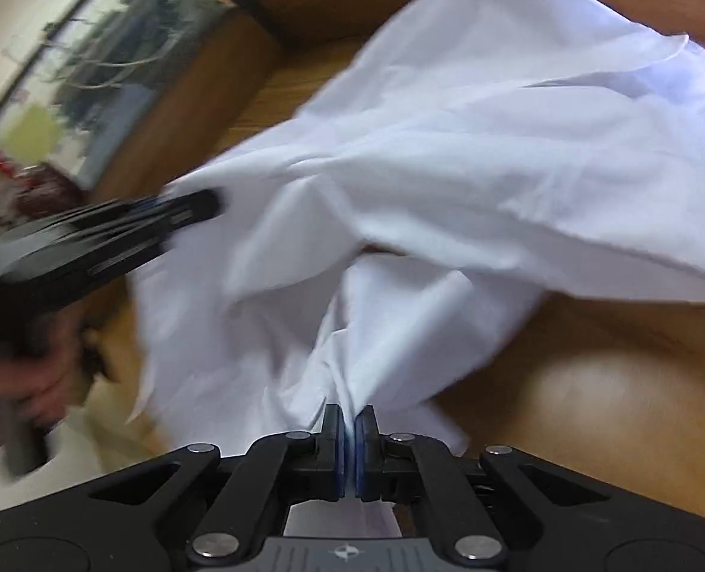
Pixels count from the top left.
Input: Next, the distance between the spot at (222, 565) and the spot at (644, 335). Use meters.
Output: 0.207
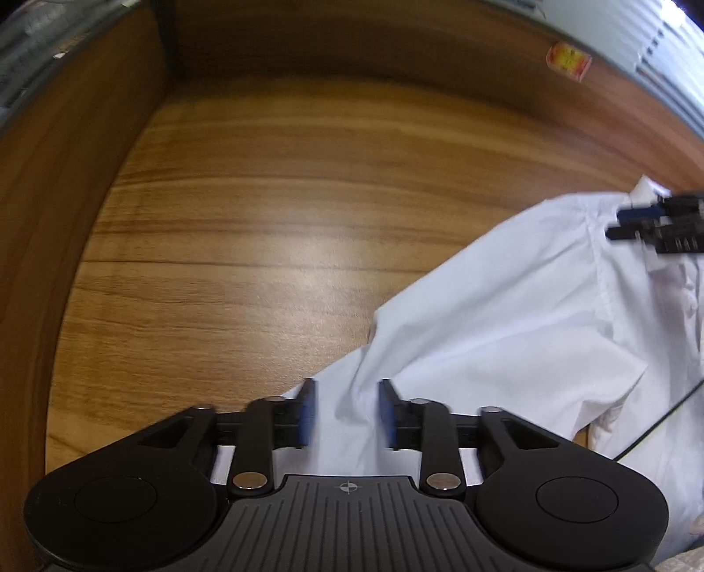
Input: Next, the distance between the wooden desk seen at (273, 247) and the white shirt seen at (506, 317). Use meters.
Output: 0.155
